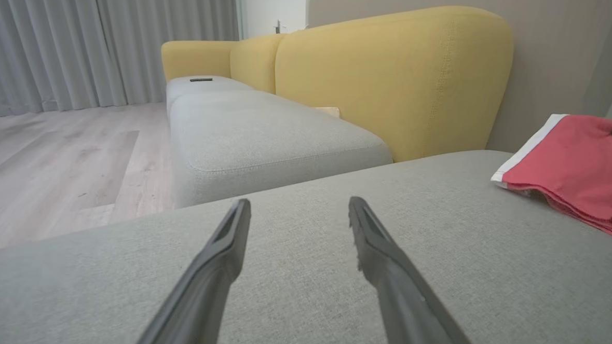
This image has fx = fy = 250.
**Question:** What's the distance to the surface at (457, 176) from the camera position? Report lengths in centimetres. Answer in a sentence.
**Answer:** The depth of the surface at (457, 176) is 40.1 cm.

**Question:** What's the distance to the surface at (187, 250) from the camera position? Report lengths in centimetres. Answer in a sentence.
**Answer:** The depth of the surface at (187, 250) is 23.2 cm.

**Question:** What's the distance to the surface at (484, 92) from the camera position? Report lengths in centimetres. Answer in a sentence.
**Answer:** The depth of the surface at (484, 92) is 69.6 cm.

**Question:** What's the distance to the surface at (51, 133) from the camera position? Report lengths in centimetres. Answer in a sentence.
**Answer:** The depth of the surface at (51, 133) is 192.3 cm.

